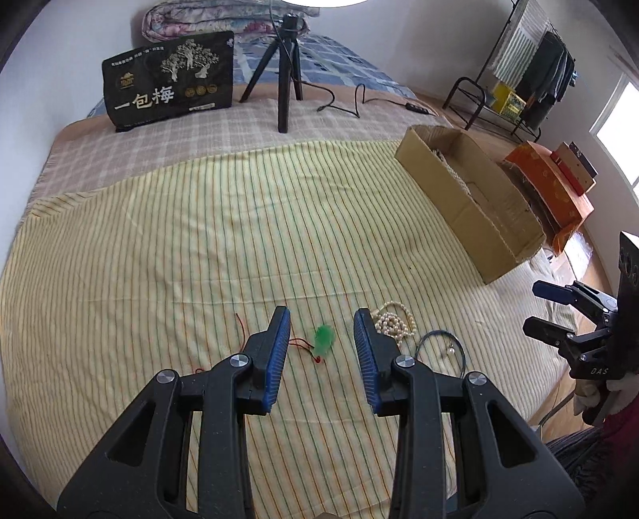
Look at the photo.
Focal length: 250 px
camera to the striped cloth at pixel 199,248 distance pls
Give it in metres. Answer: It's roughly 0.219 metres from the lens.
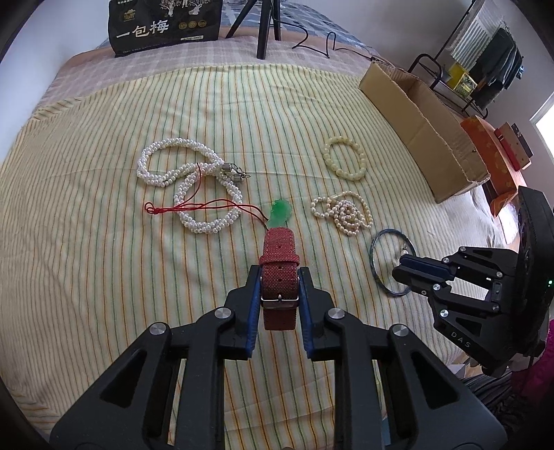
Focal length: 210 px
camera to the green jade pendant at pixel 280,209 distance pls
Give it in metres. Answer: It's roughly 0.179 metres from the lens.
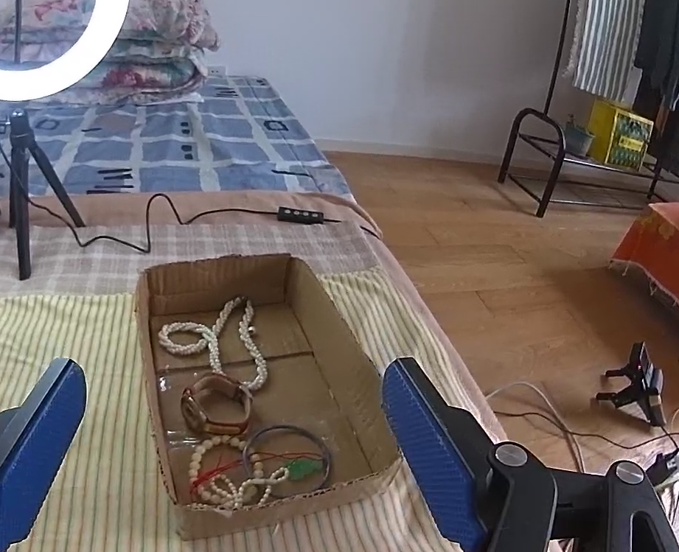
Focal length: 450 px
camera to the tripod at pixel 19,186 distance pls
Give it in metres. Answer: It's roughly 0.429 metres from the lens.
